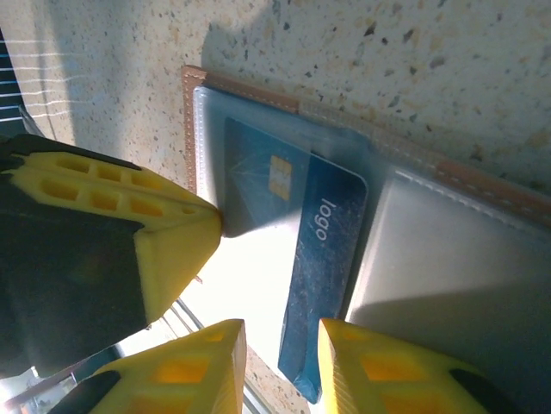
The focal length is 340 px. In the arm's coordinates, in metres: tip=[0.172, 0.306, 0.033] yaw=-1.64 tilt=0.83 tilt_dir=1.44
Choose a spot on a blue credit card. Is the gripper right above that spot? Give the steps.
Blue credit card: pixel (276, 180)
Spot straight below the gripper: (324, 306)
Gap right in the image ≈ -0.021 m
Gap up in the image ≈ 0.036 m
Image right, in the arm's axes = (cos(yaw), sin(yaw)) = (cos(-1.64), sin(-1.64)) = (-0.069, -0.998)
Image up, in the arm's axes = (-sin(yaw), cos(yaw)) = (0.998, -0.069)
Move = gap right × image right + gap up × image up = -0.021 × (-0.069, -0.998) + 0.036 × (0.998, -0.069) = (0.037, 0.018) m
New position = tip + move = (0.172, 0.306) + (0.037, 0.018) = (0.209, 0.324) m
Length of the move = √(0.037² + 0.018²) = 0.041 m
Lined up (within 0.02 m)? 0.041 ≥ 0.02, so no
